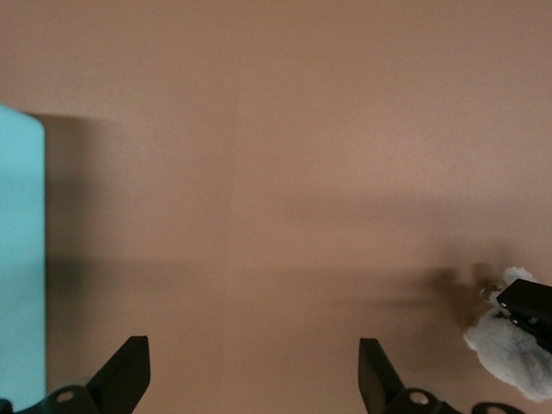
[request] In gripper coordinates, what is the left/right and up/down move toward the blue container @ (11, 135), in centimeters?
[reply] 18.8 left; 11.9 up
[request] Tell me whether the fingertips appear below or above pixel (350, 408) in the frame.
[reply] above
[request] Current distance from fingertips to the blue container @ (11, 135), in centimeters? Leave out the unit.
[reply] 24.8
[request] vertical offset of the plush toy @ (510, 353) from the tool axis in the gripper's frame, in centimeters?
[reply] 6.0 down
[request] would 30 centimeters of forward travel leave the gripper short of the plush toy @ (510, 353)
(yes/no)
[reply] no
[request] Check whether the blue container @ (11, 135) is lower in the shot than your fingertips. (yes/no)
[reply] no
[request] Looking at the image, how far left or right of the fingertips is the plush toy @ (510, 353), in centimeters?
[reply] 21.0 right
